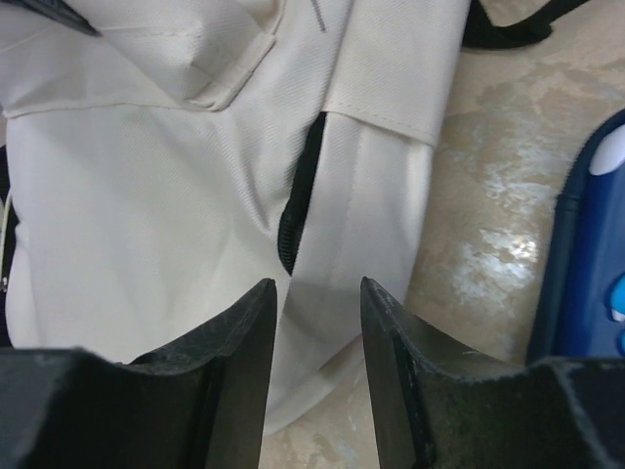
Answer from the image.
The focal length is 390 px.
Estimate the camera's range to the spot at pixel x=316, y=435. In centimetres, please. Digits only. 23
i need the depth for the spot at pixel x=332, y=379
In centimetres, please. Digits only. 21
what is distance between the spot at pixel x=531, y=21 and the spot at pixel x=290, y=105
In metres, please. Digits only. 0.15
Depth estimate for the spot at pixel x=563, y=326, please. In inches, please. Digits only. 6
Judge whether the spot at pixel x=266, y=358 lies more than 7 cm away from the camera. yep
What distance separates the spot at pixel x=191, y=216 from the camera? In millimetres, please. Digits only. 189
